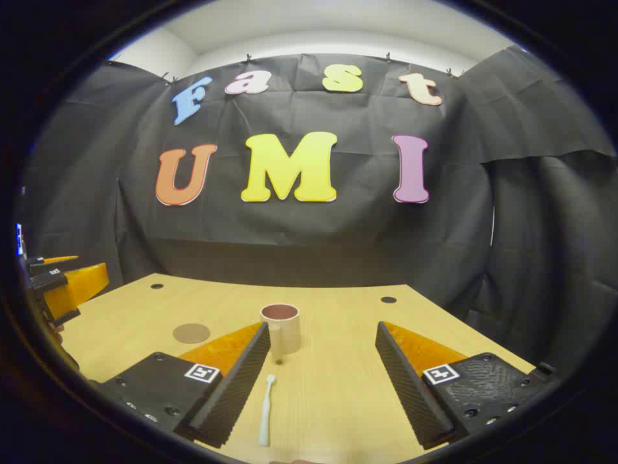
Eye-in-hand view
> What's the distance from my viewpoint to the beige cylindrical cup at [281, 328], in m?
0.325
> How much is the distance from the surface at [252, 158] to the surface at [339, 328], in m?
0.736
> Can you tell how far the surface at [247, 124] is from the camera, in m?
0.750
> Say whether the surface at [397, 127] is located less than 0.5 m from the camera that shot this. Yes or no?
No
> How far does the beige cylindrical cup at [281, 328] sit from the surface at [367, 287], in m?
0.480
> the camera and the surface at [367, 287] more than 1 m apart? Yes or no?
No
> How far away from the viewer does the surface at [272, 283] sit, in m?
0.749
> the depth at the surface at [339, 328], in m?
0.445
